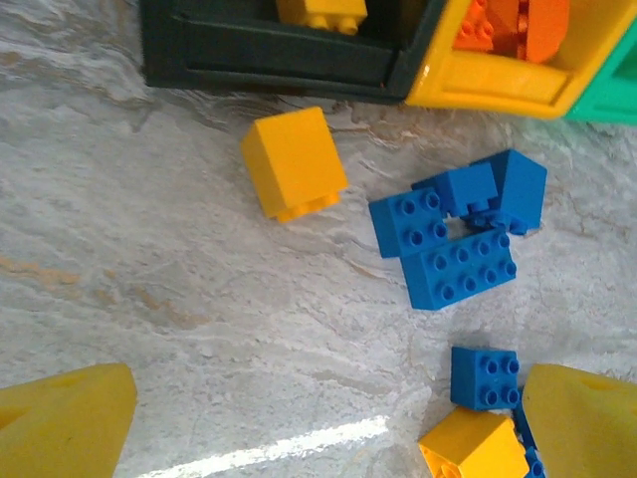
If you read the image row by row starting at the bottom edge, which of the blue lego at (485, 376) or the yellow lego at (294, 162) comes up first? Return JSON.
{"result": "the blue lego"}
If this photo were printed on thin paper and viewed through the back against a light, would the blue lego at (485, 376) appear to the right or left of the yellow lego at (294, 162)? Return JSON.
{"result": "left"}
A person stands across from the camera looking straight at it. To that person, is the blue lego at (485, 376) on the right or left side of the yellow lego at (294, 162)? Return JSON.
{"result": "left"}
